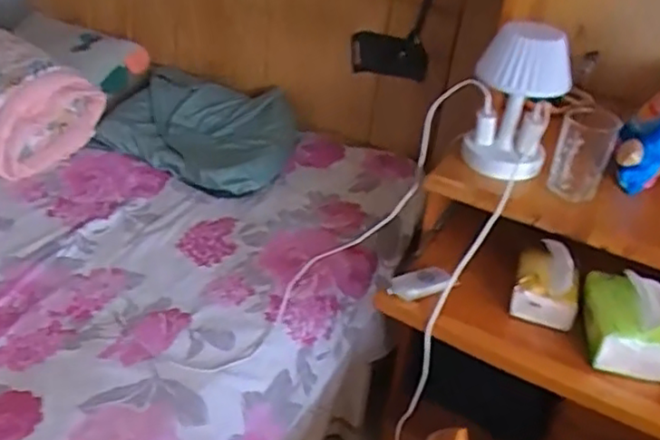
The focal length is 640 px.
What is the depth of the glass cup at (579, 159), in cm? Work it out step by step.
Edge pixels: (598, 106), (565, 199)
Real size ≈ 14.1 cm
Size in the image = sqrt((598 - 565)^2 + (199 - 106)^2) = 99 px
Distance = focal length * real size / size in the image = 640 * 14.1 / 99 = 91.2 cm
